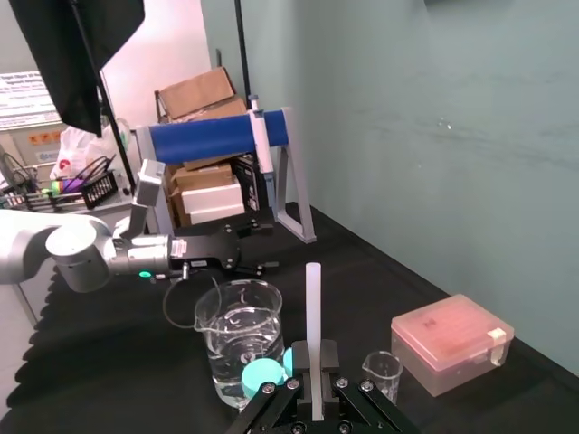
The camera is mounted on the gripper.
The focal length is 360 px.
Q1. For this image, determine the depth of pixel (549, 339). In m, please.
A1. 0.735 m

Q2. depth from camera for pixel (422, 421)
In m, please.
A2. 0.377 m

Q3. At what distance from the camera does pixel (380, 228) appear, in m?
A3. 1.185 m

